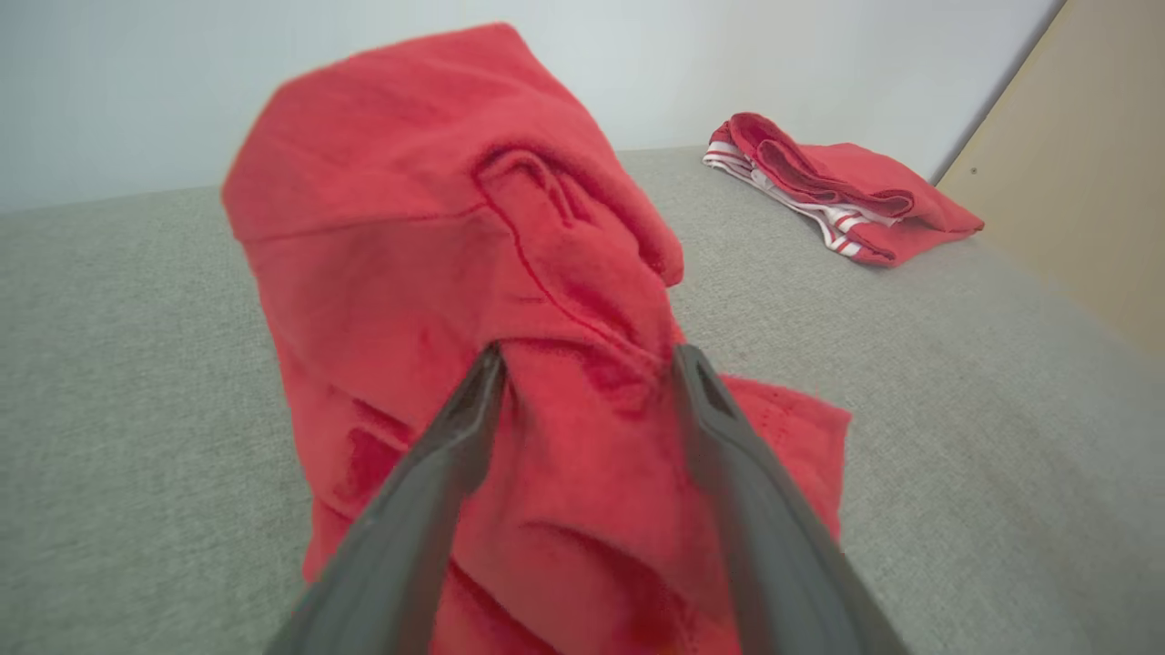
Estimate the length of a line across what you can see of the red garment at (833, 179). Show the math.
True size ≈ 18.2 cm
Edges: (740, 113), (929, 248)
Size in pixels = √((929 − 740)² + (248 − 113)²) = 232 px
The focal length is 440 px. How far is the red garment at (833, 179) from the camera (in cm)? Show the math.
Depth = focal length × true size ÷ size in pixels = 440 × 18.2 ÷ 232 = 34.5 cm
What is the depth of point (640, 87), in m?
0.51
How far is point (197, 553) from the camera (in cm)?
10.7
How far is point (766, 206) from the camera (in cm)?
33.0
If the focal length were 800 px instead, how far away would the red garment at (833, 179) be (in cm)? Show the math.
Depth = focal length × true size ÷ size in pixels = 800 × 18.2 ÷ 232 = 62.8 cm
